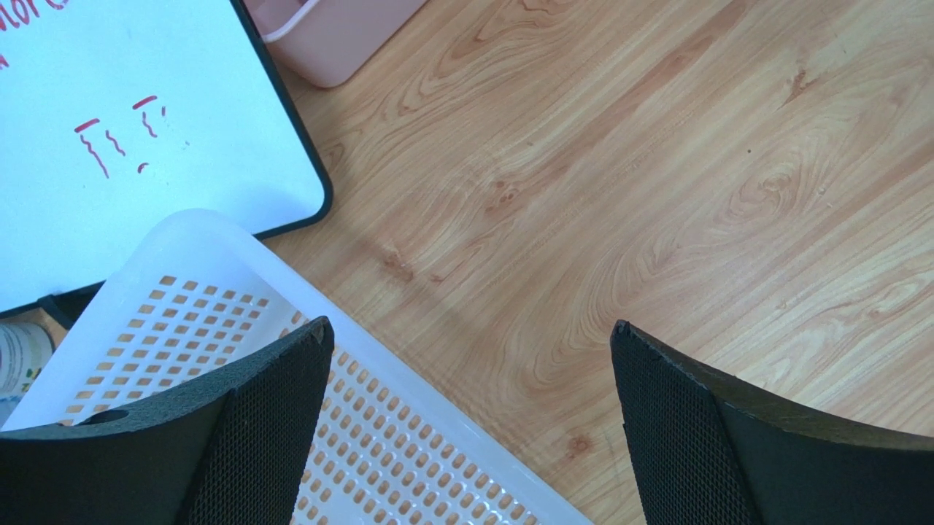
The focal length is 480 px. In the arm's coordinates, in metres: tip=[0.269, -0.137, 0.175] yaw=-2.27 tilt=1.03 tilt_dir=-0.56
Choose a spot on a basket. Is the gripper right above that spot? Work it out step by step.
Basket: at (202, 300)
Spot straight below the gripper: (530, 330)
Gap right in the picture ≈ -0.196 m
Gap up in the picture ≈ 0.016 m
Picture right, in the arm's axes = (cos(yaw), sin(yaw)) = (cos(-2.27), sin(-2.27)) = (-0.644, -0.765)
Picture up, in the arm's axes = (-sin(yaw), cos(yaw)) = (0.765, -0.644)
Move = gap right × picture right + gap up × picture up = -0.196 × (-0.644, -0.765) + 0.016 × (0.765, -0.644) = (0.138, 0.140) m
New position = tip + move = (0.269, -0.137) + (0.138, 0.140) = (0.407, 0.003) m
Length of the move = √(0.138² + 0.140²) = 0.197 m
Lined up (within 0.02 m)? 0.197 ≥ 0.02, so no
